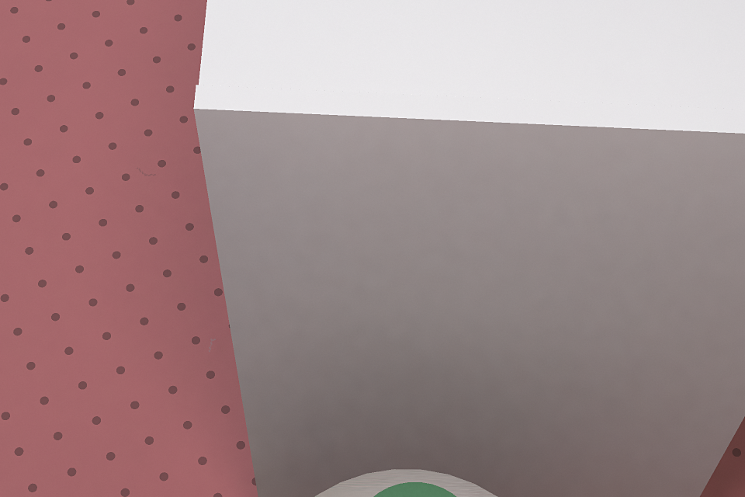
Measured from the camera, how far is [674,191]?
0.43m

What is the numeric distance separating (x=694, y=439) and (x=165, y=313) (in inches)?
10.78

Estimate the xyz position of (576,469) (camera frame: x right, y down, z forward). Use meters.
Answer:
(0.070, 0.075, 0.623)

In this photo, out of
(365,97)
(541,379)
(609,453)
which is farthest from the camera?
(609,453)

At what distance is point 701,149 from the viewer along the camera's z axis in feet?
1.36

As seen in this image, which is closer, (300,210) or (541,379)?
(300,210)

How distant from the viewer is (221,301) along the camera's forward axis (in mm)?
785

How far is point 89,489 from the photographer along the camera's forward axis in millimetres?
749

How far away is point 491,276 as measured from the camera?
1.582ft

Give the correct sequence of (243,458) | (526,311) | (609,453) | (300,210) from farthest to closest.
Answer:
(243,458) → (609,453) → (526,311) → (300,210)

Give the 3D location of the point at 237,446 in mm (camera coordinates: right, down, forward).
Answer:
(-56, 82, 757)

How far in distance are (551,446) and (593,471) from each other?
30mm

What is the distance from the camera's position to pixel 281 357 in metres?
0.54

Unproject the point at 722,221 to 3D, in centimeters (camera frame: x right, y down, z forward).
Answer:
(8.5, -0.7, 44.7)

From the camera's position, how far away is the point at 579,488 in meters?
0.64

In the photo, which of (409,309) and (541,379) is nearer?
(409,309)

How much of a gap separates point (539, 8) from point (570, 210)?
0.05 meters

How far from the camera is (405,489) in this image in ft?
1.40

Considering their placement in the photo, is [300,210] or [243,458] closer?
[300,210]

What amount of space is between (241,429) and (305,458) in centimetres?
13.8

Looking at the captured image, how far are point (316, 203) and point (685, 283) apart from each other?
0.10 m

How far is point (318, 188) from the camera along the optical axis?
441 millimetres

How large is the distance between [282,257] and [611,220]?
0.09 metres
